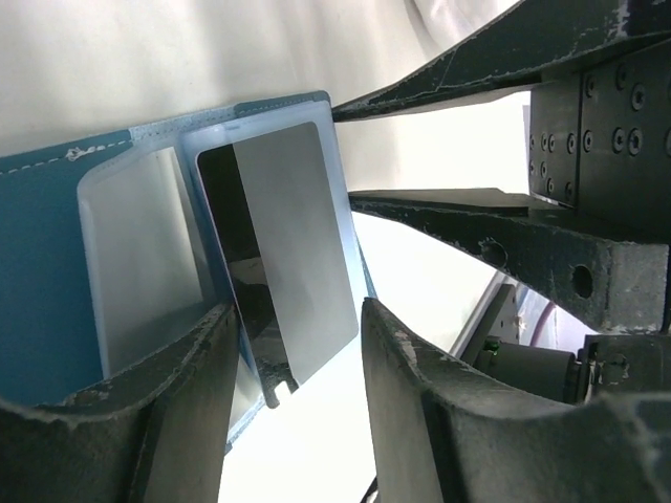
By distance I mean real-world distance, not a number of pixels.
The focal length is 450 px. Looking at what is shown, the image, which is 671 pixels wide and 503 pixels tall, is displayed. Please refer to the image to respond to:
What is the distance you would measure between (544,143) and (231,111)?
111 millimetres

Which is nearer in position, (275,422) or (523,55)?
(523,55)

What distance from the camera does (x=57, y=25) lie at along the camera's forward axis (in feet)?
0.34

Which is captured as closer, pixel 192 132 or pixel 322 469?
pixel 192 132

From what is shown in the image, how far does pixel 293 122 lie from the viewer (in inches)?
5.99

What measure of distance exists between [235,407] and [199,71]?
0.11 metres

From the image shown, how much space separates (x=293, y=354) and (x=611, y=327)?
0.308ft

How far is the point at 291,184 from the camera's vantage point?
15.2 centimetres

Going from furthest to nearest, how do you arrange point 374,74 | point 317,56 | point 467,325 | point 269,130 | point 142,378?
point 467,325 → point 374,74 → point 317,56 → point 269,130 → point 142,378

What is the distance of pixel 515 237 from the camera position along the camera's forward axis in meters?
0.13

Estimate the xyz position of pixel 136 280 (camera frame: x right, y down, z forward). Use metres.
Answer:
(-0.053, 0.008, 0.118)

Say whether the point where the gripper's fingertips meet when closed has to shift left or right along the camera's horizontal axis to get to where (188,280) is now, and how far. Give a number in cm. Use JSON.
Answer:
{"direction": "left", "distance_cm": 3.1}

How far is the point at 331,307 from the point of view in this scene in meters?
0.17

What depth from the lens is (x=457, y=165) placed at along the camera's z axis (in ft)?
1.07

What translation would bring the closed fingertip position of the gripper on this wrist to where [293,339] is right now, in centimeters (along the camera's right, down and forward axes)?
(-0.2, 1.1, 0.7)

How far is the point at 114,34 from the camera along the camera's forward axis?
115 millimetres

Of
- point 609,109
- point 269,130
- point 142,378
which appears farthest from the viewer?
point 269,130

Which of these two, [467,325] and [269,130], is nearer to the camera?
[269,130]

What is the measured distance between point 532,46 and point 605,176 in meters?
0.04

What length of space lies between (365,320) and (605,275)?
6.0 cm

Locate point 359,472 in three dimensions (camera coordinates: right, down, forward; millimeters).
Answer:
(11, 110, 226)

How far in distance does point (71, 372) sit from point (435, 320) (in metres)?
0.24

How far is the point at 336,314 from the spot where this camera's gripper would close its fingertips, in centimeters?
2.8

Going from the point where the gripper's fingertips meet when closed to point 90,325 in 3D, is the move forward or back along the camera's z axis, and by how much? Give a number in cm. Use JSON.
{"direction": "back", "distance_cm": 4.0}

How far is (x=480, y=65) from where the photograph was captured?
130mm

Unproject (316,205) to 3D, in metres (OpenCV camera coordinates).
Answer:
(-0.007, -0.016, 0.162)

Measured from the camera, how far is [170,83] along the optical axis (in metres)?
0.13
